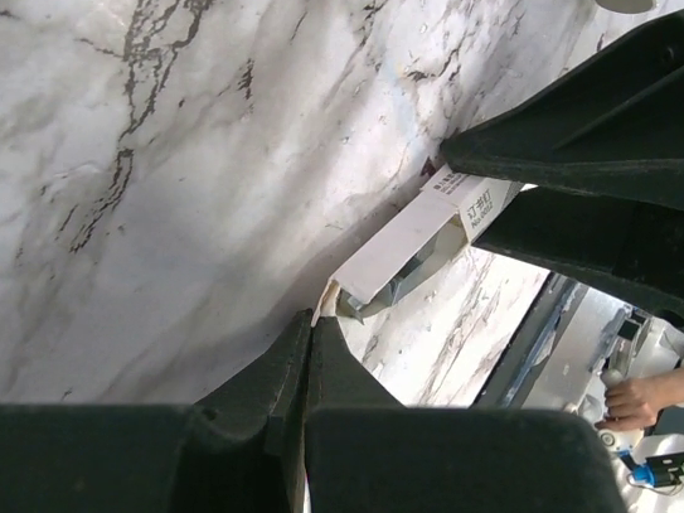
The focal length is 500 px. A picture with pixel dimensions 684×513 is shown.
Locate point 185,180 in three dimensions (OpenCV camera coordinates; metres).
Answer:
(-0.032, -0.016, 0.102)

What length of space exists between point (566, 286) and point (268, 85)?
0.376m

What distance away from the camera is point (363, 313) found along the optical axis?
16.2 cm

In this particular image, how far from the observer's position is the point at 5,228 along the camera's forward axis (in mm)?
80

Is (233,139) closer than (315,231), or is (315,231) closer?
(233,139)

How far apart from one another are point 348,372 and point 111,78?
0.222 feet

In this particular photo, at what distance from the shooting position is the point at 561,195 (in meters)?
0.189

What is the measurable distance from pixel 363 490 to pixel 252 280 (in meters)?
0.101

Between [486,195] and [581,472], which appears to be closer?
[581,472]

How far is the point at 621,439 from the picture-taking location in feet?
3.306

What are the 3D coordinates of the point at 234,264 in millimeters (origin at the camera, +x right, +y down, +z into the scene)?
(-26, 2, 122)

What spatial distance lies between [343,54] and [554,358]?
44.7 centimetres

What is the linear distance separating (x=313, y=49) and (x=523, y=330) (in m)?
0.306

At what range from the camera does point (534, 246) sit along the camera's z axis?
0.179 metres

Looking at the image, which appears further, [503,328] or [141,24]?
[503,328]

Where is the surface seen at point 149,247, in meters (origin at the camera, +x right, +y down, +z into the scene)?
(-0.040, -0.002, 0.101)

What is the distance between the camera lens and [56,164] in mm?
82

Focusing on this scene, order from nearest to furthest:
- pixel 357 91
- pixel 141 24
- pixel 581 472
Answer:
pixel 581 472
pixel 141 24
pixel 357 91

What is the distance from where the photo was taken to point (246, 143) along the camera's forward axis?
0.362 feet

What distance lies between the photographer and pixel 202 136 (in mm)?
101

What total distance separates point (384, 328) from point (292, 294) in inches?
2.49

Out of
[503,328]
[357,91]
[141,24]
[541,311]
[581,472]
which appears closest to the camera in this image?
[581,472]

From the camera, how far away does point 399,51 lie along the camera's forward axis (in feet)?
0.452
